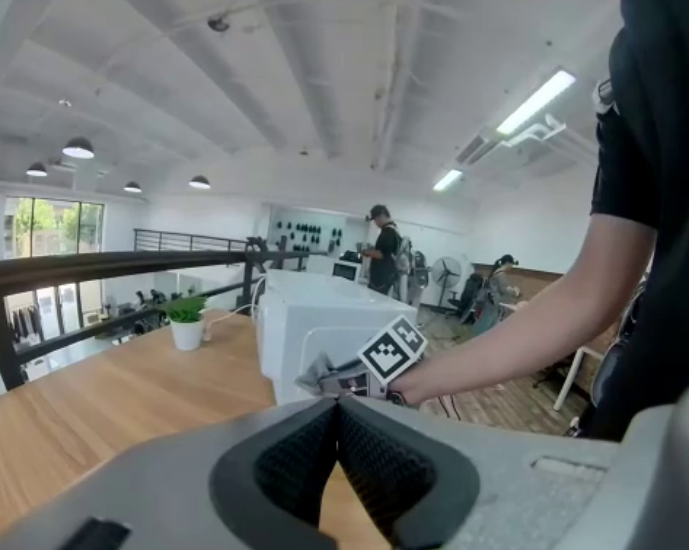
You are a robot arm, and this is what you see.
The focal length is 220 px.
Depth estimate for the cloth at (316, 374), please. [m] A rough figure will do. Approx. 0.4 m.
Tell me the distance from the viewpoint to the microwave at (310, 328). [m] A rough figure will do. Approx. 0.4 m.
Please report the distance between the lens and the surface at (428, 98). [m] A rough figure will do. Approx. 2.6 m.
